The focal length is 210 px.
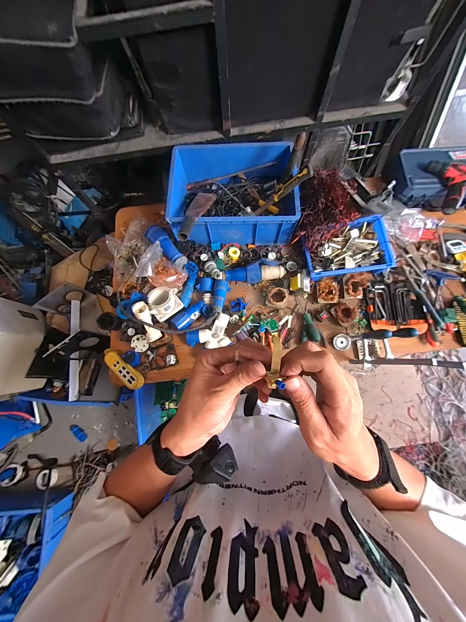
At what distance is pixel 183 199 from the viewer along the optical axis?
92.6 centimetres

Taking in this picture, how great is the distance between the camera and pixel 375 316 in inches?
31.97

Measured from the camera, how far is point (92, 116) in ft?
2.319

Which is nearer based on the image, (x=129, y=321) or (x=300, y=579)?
(x=300, y=579)

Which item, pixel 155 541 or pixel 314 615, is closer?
pixel 314 615

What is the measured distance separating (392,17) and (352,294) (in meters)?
0.842

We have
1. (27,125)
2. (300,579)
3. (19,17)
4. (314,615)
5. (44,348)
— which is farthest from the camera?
(44,348)

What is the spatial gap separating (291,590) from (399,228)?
113.3 centimetres

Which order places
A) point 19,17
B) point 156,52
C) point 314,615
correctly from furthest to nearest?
point 156,52, point 19,17, point 314,615

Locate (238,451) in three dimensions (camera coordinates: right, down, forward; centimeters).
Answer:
(0.9, 24.0, 35.7)

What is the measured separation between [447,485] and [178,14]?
2.518 m

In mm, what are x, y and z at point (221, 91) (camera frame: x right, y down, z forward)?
(-38, -747, 714)

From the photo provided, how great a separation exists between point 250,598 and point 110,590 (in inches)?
5.40

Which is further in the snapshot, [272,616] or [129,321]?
[129,321]

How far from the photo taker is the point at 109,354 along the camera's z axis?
31.27 inches

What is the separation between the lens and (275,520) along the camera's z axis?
0.229 meters

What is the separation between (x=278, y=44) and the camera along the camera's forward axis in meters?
0.664

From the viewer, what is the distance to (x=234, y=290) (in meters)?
0.878

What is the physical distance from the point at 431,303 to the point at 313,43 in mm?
986

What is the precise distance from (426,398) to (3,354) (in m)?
2.389

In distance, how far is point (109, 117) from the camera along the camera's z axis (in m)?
0.735

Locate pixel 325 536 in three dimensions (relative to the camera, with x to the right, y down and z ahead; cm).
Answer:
(8.8, 21.5, 20.0)

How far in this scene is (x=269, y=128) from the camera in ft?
2.837
